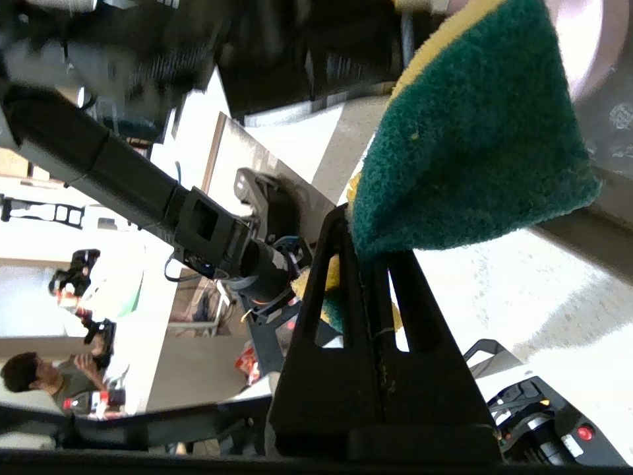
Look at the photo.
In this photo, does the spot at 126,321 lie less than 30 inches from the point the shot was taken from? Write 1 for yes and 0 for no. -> 0
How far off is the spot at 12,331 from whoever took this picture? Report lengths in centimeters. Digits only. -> 370.2
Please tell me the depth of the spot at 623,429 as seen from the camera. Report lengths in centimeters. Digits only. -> 28.2
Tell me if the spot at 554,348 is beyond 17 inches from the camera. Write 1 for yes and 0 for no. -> 0
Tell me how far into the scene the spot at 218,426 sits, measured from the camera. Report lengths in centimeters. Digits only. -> 31.3
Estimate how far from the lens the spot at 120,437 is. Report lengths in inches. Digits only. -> 10.8
